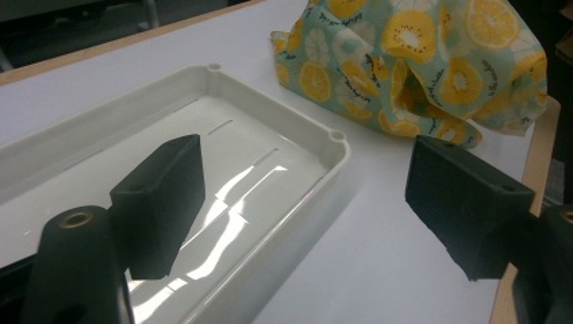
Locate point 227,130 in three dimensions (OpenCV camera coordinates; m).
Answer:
(-0.063, -0.034, 0.314)

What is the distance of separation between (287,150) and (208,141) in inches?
3.17

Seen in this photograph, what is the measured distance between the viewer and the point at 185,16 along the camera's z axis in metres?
2.02

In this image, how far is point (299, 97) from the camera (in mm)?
373

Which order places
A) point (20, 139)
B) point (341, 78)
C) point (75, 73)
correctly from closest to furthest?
point (20, 139) → point (341, 78) → point (75, 73)

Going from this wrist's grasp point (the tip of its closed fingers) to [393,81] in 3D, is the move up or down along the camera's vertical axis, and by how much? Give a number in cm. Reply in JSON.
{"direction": "up", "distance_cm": 7.0}

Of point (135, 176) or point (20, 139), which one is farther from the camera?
point (20, 139)

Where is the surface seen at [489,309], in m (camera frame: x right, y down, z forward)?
(0.152, 0.110, 0.217)

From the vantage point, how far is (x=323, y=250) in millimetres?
232

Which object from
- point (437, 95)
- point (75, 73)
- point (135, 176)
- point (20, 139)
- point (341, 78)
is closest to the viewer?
point (135, 176)

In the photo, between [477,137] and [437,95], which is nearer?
[437,95]

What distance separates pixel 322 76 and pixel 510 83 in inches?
6.90

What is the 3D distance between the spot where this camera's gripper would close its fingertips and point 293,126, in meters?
0.20

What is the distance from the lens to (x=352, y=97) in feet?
1.04

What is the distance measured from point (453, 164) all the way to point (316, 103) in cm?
28.9

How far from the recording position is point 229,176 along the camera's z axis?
10.71 inches

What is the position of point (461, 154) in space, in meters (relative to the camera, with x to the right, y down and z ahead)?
(0.054, -0.002, 0.090)

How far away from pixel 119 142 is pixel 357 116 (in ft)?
0.82

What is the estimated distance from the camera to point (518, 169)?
0.32 m

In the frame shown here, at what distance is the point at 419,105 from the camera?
0.30 meters

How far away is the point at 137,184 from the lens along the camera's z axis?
0.07 m

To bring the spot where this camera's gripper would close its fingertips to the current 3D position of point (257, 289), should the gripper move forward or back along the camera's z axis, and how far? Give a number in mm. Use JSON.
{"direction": "forward", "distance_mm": 98}

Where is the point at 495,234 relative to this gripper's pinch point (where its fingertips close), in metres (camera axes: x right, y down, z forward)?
(0.049, 0.023, -0.034)

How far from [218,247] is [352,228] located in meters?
0.11

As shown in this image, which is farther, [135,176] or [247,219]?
[247,219]

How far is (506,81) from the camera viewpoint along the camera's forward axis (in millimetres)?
248

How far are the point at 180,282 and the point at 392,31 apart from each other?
26.2 centimetres
